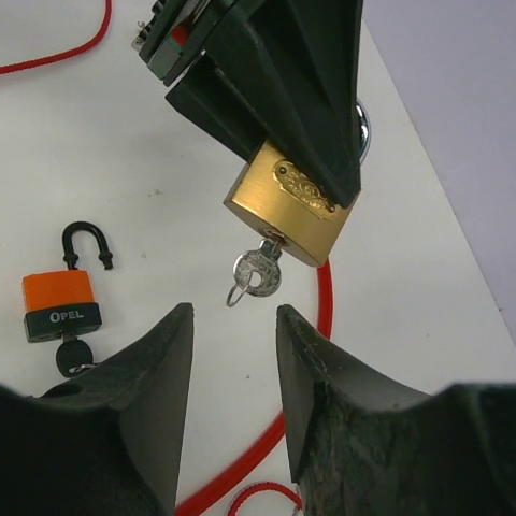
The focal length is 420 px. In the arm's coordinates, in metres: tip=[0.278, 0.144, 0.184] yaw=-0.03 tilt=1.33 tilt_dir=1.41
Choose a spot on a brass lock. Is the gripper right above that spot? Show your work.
Brass lock: pixel (271, 196)
Where the gripper would land: (112, 381)
Gap right in the picture ~ 0.005 m
Gap up in the picture ~ 0.040 m
Picture right, in the arm's axes = (cos(yaw), sin(yaw)) = (cos(-0.03), sin(-0.03)) = (1.000, -0.030)
Picture up, in the arm's axes = (-sin(yaw), cos(yaw)) = (0.030, 1.000)
Move = gap right * picture right + gap up * picture up = 0.005 * (1.000, -0.030) + 0.040 * (0.030, 1.000) = (0.006, 0.040) m
Goal = tip + move = (0.278, 0.144) + (0.006, 0.040) = (0.284, 0.184) m
Length of the move = sqrt(0.006**2 + 0.040**2) = 0.040 m
Lined up (within 0.02 m)? 0.040 >= 0.02, so no
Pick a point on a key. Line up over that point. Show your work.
Key: pixel (257, 273)
Where the gripper would land: (112, 381)
Gap right in the picture ~ 0.009 m
Gap up in the picture ~ 0.017 m
Picture right, in the arm's axes = (cos(yaw), sin(yaw)) = (cos(-0.03), sin(-0.03)) = (1.000, -0.030)
Picture up, in the arm's axes = (-sin(yaw), cos(yaw)) = (0.030, 1.000)
Move = gap right * picture right + gap up * picture up = 0.009 * (1.000, -0.030) + 0.017 * (0.030, 1.000) = (0.010, 0.017) m
Goal = tip + move = (0.278, 0.144) + (0.010, 0.017) = (0.288, 0.161) m
Length of the move = sqrt(0.010**2 + 0.017**2) = 0.01972 m
Lined up before moving (within 0.02 m)? 0.01972 < 0.02, so yes
